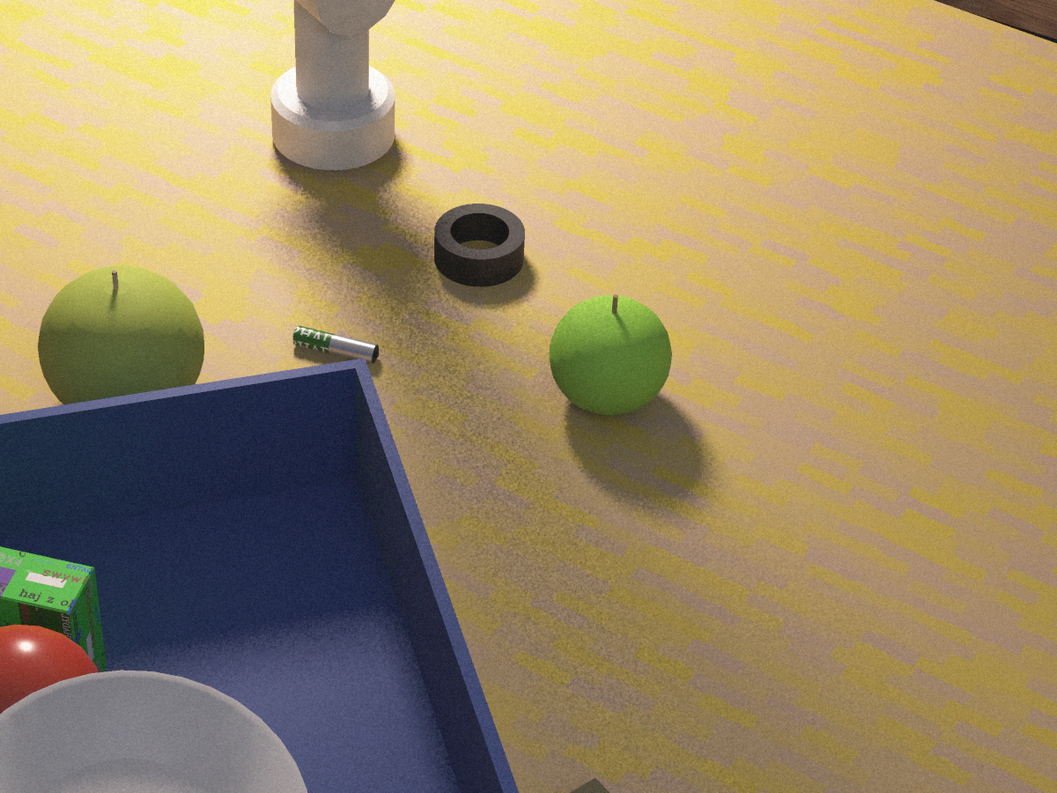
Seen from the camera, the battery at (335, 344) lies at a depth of 1.194 metres.
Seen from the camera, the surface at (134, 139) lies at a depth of 1.333 metres.
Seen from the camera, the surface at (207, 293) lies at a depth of 1.233 metres.
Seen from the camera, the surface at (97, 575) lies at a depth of 1.074 metres.
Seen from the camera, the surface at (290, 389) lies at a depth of 1.079 metres.
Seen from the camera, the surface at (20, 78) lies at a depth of 1.373 metres.
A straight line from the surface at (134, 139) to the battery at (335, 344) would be 0.224 metres long.
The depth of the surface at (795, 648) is 1.063 metres.
